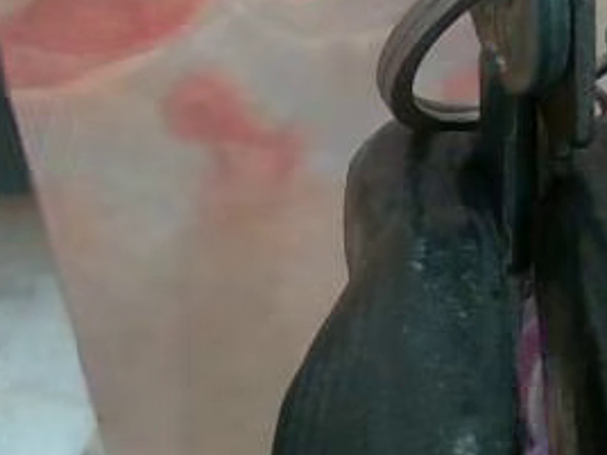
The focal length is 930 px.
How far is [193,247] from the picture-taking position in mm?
263

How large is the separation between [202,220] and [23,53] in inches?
2.58

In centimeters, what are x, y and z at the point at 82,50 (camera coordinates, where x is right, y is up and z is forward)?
(-5.1, 4.2, 22.1)

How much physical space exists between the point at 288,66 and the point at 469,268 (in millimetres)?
166

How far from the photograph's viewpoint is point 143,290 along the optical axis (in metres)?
0.270

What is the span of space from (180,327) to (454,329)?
8.70 inches

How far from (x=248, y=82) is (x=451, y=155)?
0.488 ft

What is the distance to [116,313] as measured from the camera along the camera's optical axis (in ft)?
0.897

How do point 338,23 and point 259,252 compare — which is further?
point 259,252

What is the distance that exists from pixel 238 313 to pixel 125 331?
1.26 inches

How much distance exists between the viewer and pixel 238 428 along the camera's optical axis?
31.5 centimetres

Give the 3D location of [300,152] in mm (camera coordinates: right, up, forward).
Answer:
(-1, 20, 249)

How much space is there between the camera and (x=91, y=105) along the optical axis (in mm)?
230

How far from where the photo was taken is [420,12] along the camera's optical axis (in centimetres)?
8.3

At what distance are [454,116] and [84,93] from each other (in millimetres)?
152

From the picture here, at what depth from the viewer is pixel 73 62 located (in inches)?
8.76

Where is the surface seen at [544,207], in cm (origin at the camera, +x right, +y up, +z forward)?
(2.3, 0.2, 8.5)

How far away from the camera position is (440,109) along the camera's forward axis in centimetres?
9.4

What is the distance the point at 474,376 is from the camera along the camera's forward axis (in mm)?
63
